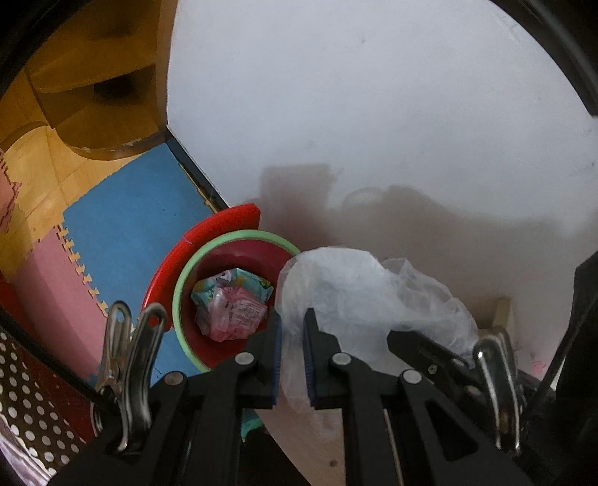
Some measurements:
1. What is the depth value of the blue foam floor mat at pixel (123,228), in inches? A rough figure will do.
26 in or so.
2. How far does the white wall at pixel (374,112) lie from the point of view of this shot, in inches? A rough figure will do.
9 in.
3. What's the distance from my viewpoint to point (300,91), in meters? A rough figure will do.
That's 0.27 m.
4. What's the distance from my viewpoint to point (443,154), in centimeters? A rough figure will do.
Estimated at 20 cm.
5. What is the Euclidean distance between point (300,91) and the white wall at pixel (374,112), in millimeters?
I get 118 mm.
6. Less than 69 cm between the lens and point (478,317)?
yes
